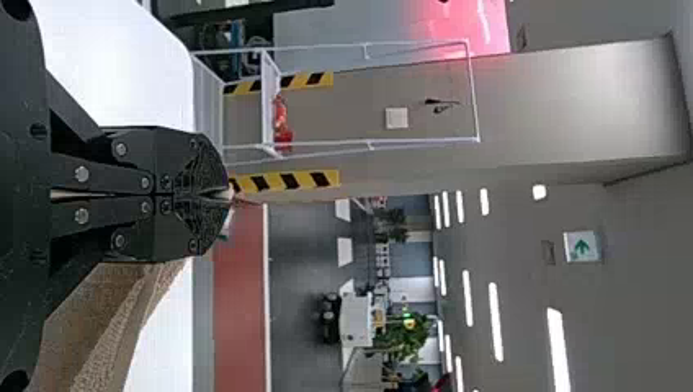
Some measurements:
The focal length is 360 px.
Is it more than 1.2 m from the camera to the spot at [316, 126]? Answer yes or no.
Answer:
Yes
Depth-wise, which is further back, the spot at [334, 366] or the spot at [448, 187]?
Answer:
The spot at [334, 366]
How far from the camera would you say the spot at [249, 226] is (m)? No need to be exact.
Answer:
Around 2.8 m
Estimate depth: the spot at [675, 98]. I need it in m. No need to be exact.
Answer:
Around 1.9 m
How far is the spot at [365, 77] from me, looking through this camera (m)? No need to be exact.
Answer:
Around 2.2 m
Can you tell how far the spot at [105, 67] is from the camera (m)? No need to be exact.
Answer:
Around 0.4 m
Please determine how far apart the spot at [334, 366] and the spot at [365, 77] are. I need it in m. No need to be exact.
Answer:
Around 4.8 m
